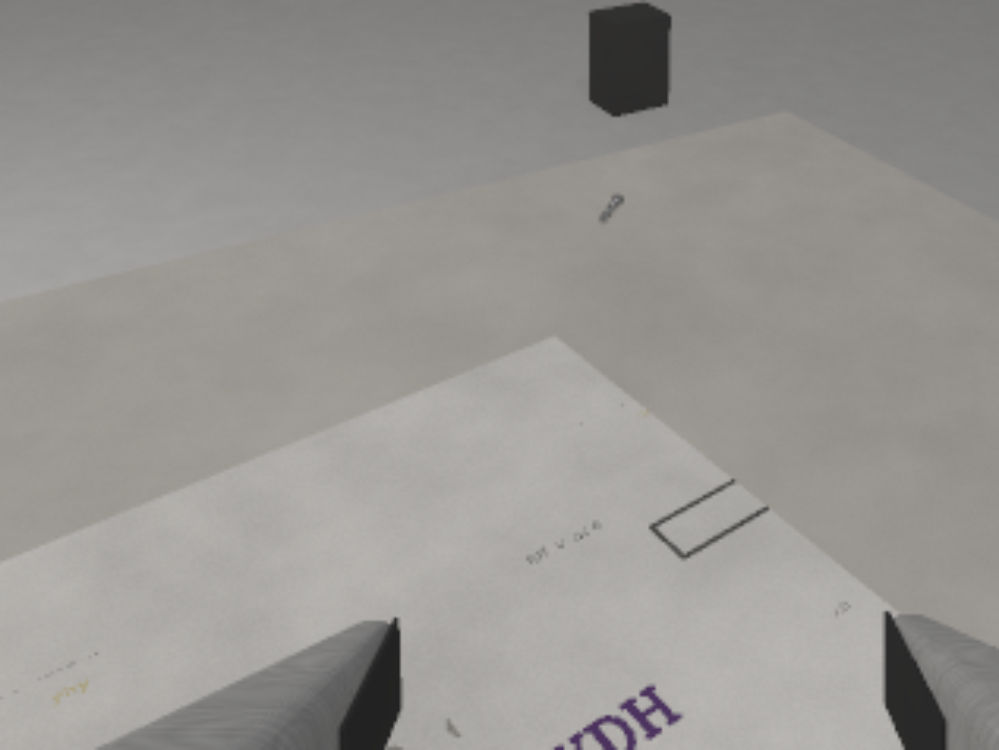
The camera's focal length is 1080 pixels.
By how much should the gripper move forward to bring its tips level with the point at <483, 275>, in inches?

8.8 in

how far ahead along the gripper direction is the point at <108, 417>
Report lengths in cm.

15.2 cm

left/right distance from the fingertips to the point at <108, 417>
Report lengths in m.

Left: 0.145 m

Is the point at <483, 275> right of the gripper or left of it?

Left

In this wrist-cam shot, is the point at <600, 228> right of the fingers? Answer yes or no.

No

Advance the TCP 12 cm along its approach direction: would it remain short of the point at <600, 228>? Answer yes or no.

Yes

